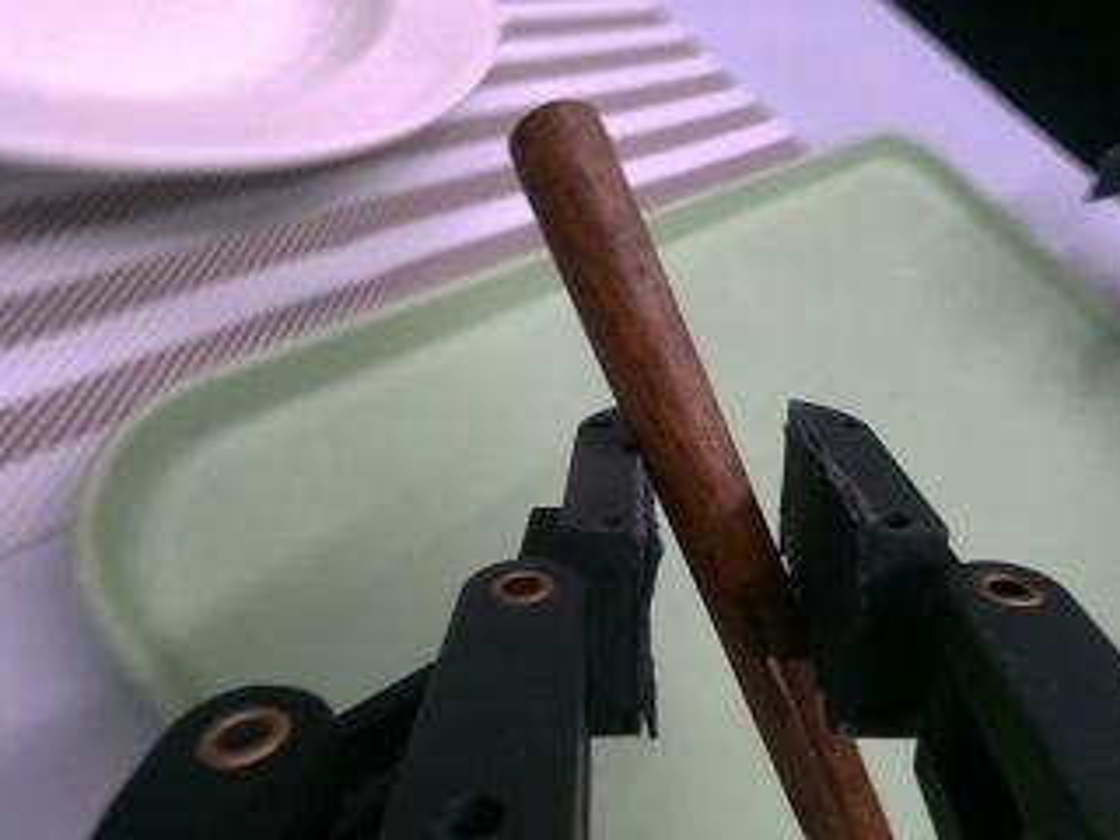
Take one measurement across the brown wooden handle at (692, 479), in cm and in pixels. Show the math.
Physical span ≈ 1.0 cm
Edge pixels: (660, 493), (741, 460)
Span in pixels = sqrt((741 - 660)^2 + (493 - 460)^2) = 87 px
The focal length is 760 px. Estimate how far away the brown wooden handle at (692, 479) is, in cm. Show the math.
Distance = focal length * physical span / span in pixels = 760 * 1.0 / 87 = 8.7 cm
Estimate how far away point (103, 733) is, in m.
0.113
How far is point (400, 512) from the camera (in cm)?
15.2
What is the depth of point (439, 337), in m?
0.179
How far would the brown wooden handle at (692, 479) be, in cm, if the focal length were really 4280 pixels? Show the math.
Distance = focal length * physical span / span in pixels = 4280 * 1.0 / 87 = 49.2 cm
